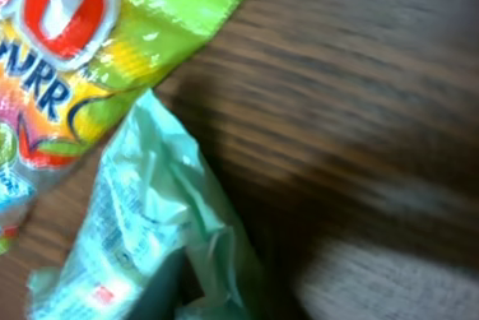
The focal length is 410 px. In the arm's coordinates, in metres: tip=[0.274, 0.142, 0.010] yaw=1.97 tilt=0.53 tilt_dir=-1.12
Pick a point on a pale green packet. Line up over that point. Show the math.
Pale green packet: at (162, 217)
Where the gripper would land: (257, 229)
Error right in the picture ≈ -0.015 m
Error up in the picture ≈ 0.012 m
Picture right, in the arm's axes = (cos(yaw), sin(yaw)) = (cos(1.97), sin(1.97)) = (-0.389, 0.921)
Picture up, in the arm's axes = (-sin(yaw), cos(yaw)) = (-0.921, -0.389)
Move = error right * picture right + error up * picture up = -0.015 * (-0.389, 0.921) + 0.012 * (-0.921, -0.389) = (-0.005, -0.018) m
Goal = tip + move = (0.274, 0.142) + (-0.005, -0.018) = (0.269, 0.124) m
Length of the move = sqrt((-0.005)^2 + (-0.018)^2) = 0.019 m
Lined up before moving (within 0.02 m)? 0.019 < 0.02, so yes
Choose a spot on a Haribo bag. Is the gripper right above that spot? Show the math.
Haribo bag: at (12, 12)
Where the gripper would land: (257, 229)
Error right in the picture ≈ -0.054 m
Error up in the picture ≈ 0.055 m
Picture right, in the arm's axes = (cos(yaw), sin(yaw)) = (cos(1.97), sin(1.97)) = (-0.389, 0.921)
Picture up, in the arm's axes = (-sin(yaw), cos(yaw)) = (-0.921, -0.389)
Move = error right * picture right + error up * picture up = -0.054 * (-0.389, 0.921) + 0.055 * (-0.921, -0.389) = (-0.030, -0.071) m
Goal = tip + move = (0.274, 0.142) + (-0.030, -0.071) = (0.244, 0.071) m
Length of the move = sqrt((-0.030)^2 + (-0.071)^2) = 0.077 m
Lined up (within 0.02 m)? 0.077 >= 0.02, so no
